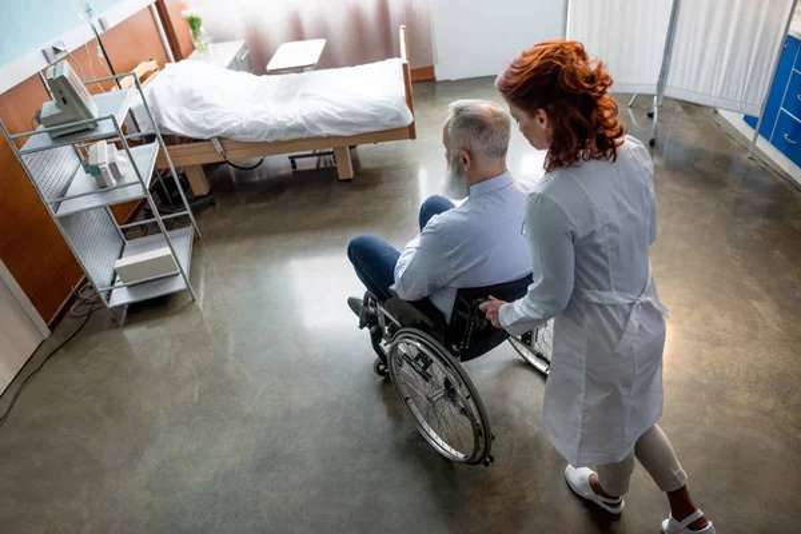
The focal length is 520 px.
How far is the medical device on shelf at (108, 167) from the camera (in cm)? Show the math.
Edges: (105, 140), (105, 187)
Actual size ≈ 21.6 cm
Size in the image = 187 - 140 = 47 px
Distance from the camera = focal length * actual size / size in the image = 520 * 21.6 / 47 = 239.0 cm
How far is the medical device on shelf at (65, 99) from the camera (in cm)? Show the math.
Edges: (65, 59), (65, 135)
Actual size ≈ 30.8 cm
Size in the image = 135 - 59 = 76 px
Distance from the camera = focal length * actual size / size in the image = 520 * 30.8 / 76 = 210.7 cm
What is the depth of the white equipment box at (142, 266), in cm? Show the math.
Edges: (116, 273), (174, 259)
Actual size ≈ 29.9 cm
Size in the image = sqrt((174 - 116)^2 + (273 - 259)^2) = 60 px
Distance from the camera = focal length * actual size / size in the image = 520 * 29.9 / 60 = 259.1 cm
